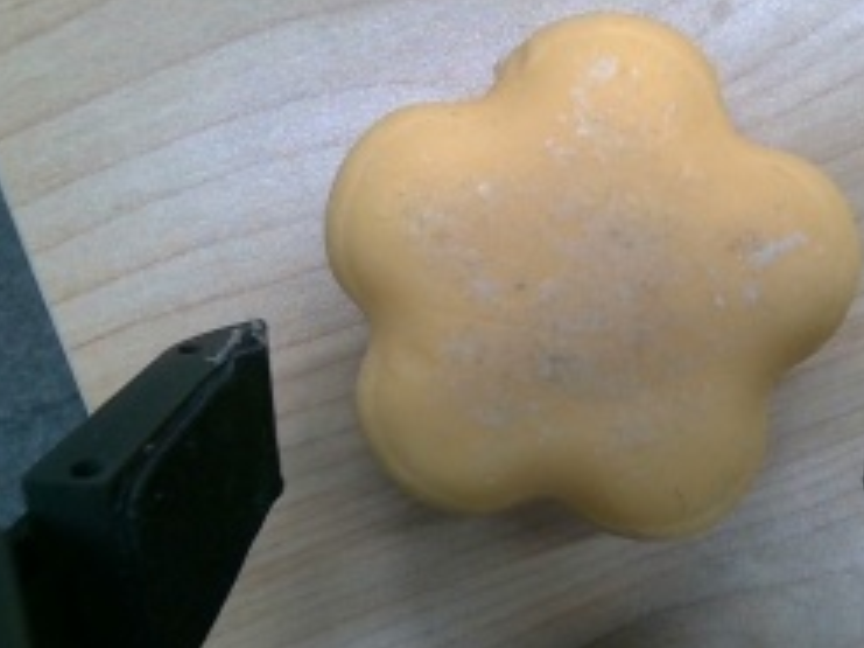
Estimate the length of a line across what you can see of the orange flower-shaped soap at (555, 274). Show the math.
Real size ≈ 5.8 cm
Endpoints: (390, 113), (754, 467)
Apparent size = sqrt((754 - 390)^2 + (467 - 113)^2) = 508 px
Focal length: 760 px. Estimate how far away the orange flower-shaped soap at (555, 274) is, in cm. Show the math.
Distance from the camera = focal length * real size / apparent size = 760 * 5.8 / 508 = 8.7 cm
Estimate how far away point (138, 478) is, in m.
0.067
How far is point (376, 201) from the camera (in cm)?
8.3
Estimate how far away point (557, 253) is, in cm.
8.3
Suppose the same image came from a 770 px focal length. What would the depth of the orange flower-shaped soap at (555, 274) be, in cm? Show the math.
Distance from the camera = focal length * real size / apparent size = 770 * 5.8 / 508 = 8.8 cm
